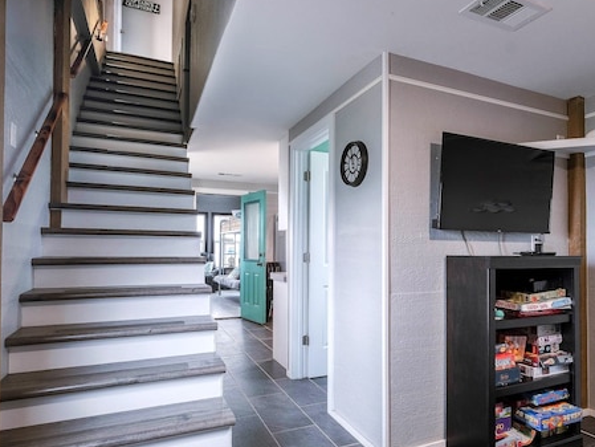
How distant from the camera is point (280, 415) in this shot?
289cm

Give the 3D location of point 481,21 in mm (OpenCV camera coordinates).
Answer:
(949, -1034, 2004)

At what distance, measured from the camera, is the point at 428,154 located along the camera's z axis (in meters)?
2.44

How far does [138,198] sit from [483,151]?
8.49ft

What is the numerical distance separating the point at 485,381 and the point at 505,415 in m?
0.34

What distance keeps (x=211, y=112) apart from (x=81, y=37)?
5.49 feet

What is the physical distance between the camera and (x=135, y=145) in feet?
13.2

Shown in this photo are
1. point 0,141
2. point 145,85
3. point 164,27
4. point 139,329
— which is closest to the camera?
point 0,141

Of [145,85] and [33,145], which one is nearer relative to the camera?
[33,145]

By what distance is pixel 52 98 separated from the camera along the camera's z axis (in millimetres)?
2890

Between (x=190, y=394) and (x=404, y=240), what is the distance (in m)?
1.45

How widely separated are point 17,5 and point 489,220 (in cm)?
289

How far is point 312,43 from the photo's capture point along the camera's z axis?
89.1 inches

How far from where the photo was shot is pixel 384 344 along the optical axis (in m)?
2.29

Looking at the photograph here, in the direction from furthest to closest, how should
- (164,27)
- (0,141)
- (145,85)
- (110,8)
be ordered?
(164,27) → (110,8) → (145,85) → (0,141)

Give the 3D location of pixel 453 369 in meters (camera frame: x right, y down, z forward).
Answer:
(0.95, 0.89, 2.38)

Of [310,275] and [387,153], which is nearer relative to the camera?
[387,153]

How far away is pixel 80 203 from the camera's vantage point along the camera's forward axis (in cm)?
309

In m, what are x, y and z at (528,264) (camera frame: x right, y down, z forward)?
(1.35, 0.24, 2.27)

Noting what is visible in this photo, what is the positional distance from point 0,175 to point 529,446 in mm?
3014

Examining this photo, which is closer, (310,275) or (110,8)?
(310,275)

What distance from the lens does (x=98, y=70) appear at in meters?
4.81

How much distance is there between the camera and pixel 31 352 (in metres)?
2.01
